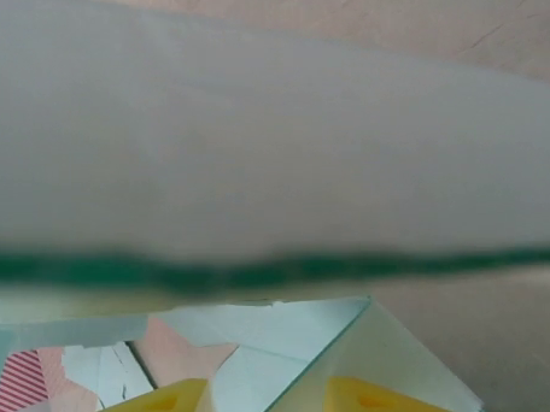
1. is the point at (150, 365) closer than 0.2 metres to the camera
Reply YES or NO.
NO
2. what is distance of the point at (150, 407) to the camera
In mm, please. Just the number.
75
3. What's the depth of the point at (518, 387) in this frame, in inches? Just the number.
4.9
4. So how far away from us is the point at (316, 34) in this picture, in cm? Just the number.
16.0
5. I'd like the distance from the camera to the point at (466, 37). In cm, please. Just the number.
12.2
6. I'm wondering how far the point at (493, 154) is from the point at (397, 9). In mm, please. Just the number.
52
